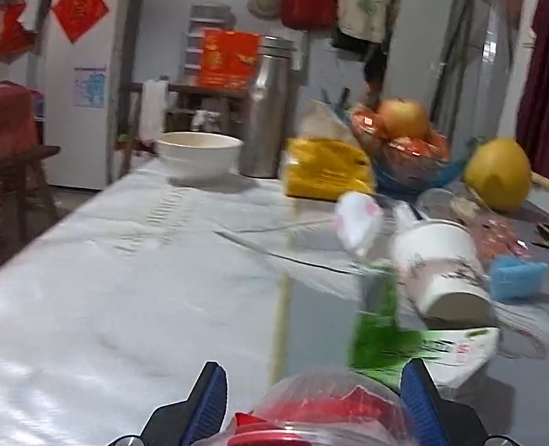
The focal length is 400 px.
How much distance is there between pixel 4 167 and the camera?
1.429 meters

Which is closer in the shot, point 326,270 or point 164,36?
point 326,270

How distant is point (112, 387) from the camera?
0.593 ft

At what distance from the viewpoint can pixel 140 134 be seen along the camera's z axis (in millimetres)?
2167

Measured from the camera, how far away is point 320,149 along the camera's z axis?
0.538m

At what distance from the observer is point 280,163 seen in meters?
0.605

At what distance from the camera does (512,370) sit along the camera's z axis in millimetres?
231

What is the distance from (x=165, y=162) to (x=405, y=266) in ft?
1.103

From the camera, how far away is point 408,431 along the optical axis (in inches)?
3.38

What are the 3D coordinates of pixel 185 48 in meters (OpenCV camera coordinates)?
(-0.567, -1.094, 2.302)

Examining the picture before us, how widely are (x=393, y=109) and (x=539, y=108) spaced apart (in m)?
0.752

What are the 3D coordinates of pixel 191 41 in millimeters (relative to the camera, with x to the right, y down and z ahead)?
(-518, -1108, 2231)

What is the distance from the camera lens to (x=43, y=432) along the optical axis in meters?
0.144

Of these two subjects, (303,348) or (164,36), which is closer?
(303,348)

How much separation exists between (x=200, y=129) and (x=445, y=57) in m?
1.507

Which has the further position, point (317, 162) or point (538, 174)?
point (538, 174)

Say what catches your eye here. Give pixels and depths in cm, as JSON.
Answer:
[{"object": "metal canister", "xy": [270, 113], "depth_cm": 57.3}, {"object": "white-covered table", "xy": [86, 320], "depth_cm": 23.0}, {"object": "green packet", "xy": [381, 334], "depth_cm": 21.1}, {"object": "yellow pomelo", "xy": [500, 175], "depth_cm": 59.4}, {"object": "fruit bowl", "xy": [411, 164], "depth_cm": 57.4}, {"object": "yellow bag", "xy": [327, 167], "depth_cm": 54.0}]

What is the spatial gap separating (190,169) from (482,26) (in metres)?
2.372
